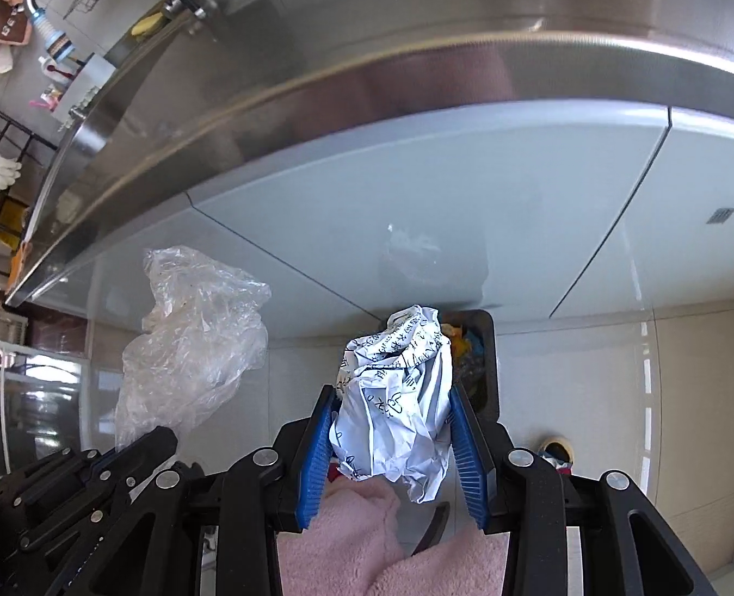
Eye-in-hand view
Q: Need the farther of the surface at (445, 112) and the paper ball at pixel (395, 407) from the camera.
A: The surface at (445, 112).
Q: Tell me the distance from the viewpoint to the surface at (458, 296). [centimeters] No need to be exact.
A: About 53 centimeters.
Q: So how far away from us is the surface at (646, 143) in this picture? [centimeters] No need to be exact.
A: About 15 centimeters.
Q: Which sits in front relative to the camera, the surface at (264, 489) or the surface at (294, 150)?
A: The surface at (264, 489).
